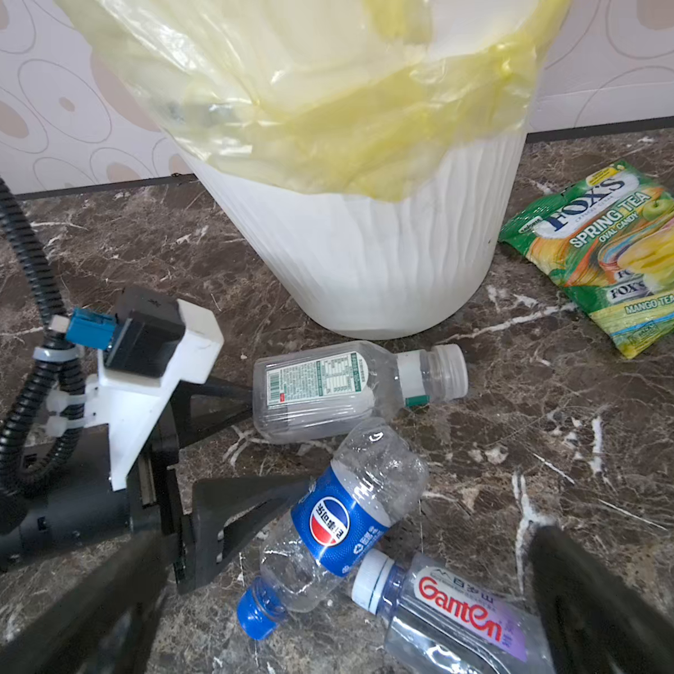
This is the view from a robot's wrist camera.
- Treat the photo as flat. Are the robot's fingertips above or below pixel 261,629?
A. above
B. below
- A
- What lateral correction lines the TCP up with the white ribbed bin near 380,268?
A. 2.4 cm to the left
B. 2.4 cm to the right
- B
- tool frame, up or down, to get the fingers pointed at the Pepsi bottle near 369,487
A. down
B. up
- A
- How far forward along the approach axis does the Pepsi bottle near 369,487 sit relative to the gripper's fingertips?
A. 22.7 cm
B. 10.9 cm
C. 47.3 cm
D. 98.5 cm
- B
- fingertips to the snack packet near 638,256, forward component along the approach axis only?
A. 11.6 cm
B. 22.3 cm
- B
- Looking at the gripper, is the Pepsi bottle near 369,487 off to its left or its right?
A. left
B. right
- B
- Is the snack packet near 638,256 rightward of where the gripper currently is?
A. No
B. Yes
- B
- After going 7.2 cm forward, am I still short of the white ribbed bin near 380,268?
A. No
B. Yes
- B
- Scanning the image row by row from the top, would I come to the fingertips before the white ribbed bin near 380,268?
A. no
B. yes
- A
